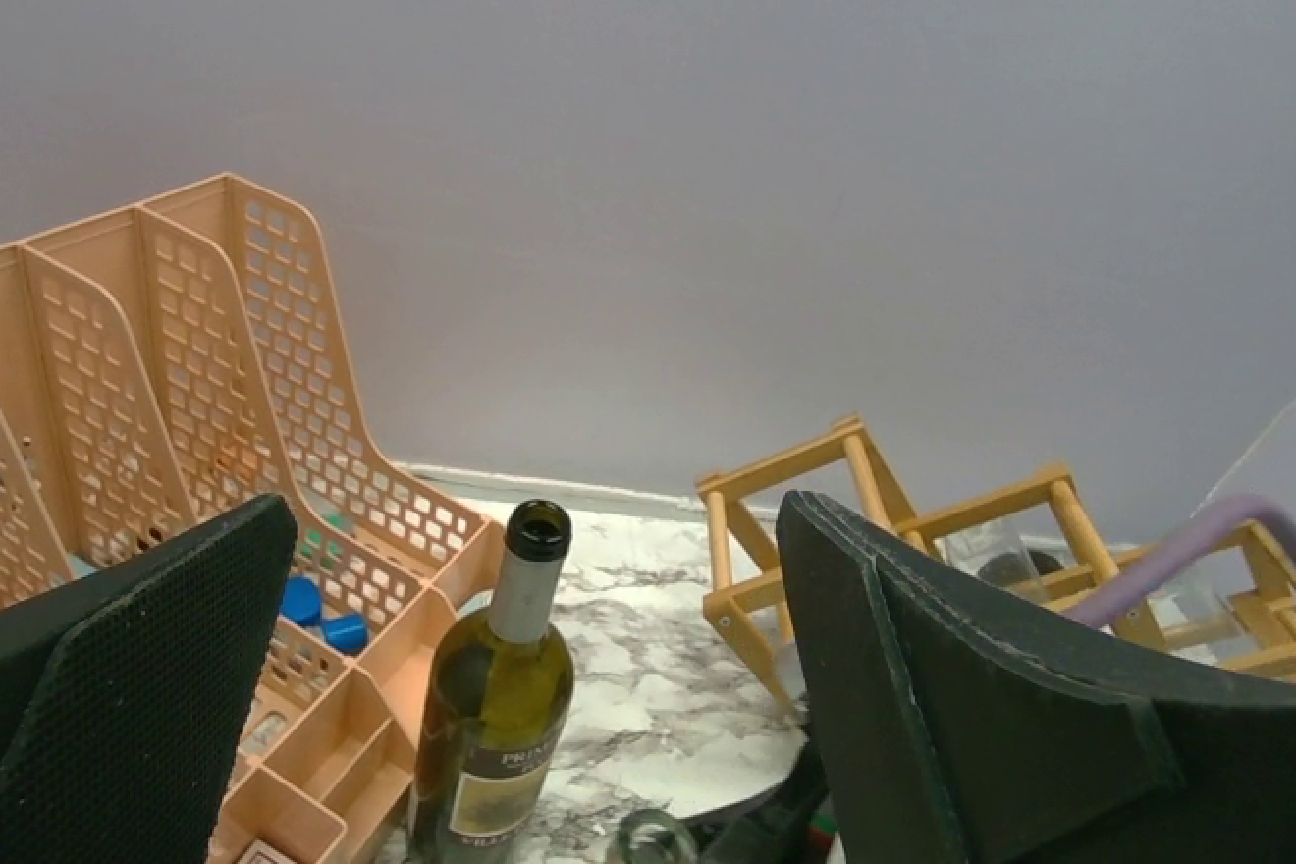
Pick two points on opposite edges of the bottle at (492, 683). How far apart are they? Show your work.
Actual size ≈ 6.9 cm
Endpoints: (430, 673), (570, 696)
Apparent size = √((570 - 430)² + (696 - 673)²) = 142 px
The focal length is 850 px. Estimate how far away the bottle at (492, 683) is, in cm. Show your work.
Depth = focal length · actual size / apparent size = 850 · 6.9 / 142 = 41.3 cm
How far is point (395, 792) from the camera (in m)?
0.525
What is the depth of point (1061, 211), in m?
0.687
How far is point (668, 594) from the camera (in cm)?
74.4
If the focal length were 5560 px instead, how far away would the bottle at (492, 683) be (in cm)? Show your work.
Depth = focal length · actual size / apparent size = 5560 · 6.9 / 142 = 270.2 cm
